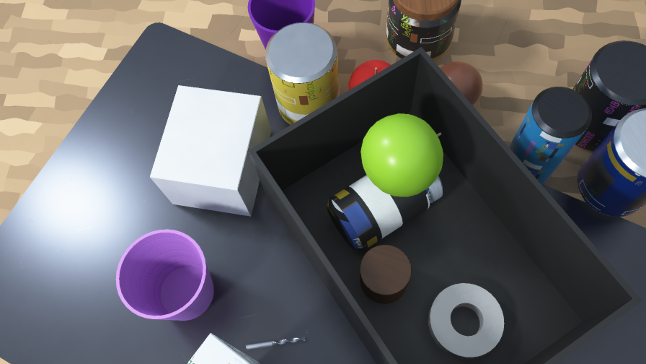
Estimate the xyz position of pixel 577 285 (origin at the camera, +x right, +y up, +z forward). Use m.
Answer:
(0.240, -0.097, 0.557)

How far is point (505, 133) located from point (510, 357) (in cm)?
24.8

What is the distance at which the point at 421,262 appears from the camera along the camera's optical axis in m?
0.623

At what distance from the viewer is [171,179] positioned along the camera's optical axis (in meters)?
0.590

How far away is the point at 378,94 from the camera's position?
60.3 centimetres

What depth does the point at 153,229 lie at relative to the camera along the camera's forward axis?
0.657 m

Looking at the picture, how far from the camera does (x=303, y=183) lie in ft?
2.180

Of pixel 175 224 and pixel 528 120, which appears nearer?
pixel 528 120

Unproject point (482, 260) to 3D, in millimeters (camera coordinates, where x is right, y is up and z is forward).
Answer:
(167, -82, 620)

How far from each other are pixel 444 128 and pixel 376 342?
10.05 inches

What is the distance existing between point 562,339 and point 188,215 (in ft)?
1.329

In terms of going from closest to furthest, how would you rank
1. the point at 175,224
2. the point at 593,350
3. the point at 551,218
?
the point at 551,218 → the point at 593,350 → the point at 175,224

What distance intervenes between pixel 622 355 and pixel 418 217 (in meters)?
0.239

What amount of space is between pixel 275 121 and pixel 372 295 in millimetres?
240

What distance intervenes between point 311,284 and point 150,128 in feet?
0.889

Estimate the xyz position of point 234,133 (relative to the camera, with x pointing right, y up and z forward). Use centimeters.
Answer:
(-9.0, 4.9, 60.5)

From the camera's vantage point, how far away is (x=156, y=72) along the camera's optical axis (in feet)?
2.412

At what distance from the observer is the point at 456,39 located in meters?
0.730

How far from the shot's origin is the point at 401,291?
1.884 ft

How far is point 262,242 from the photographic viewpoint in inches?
25.37

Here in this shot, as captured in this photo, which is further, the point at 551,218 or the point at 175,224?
the point at 175,224

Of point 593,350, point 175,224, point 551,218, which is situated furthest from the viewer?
point 175,224

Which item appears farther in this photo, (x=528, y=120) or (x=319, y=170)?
(x=319, y=170)
